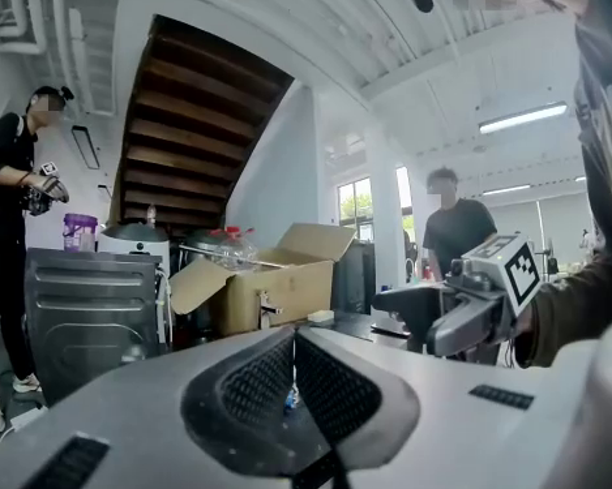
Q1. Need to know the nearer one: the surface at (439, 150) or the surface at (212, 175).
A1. the surface at (212, 175)

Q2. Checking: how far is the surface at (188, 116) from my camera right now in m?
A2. about 1.38 m

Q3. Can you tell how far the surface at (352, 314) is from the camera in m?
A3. about 0.99 m

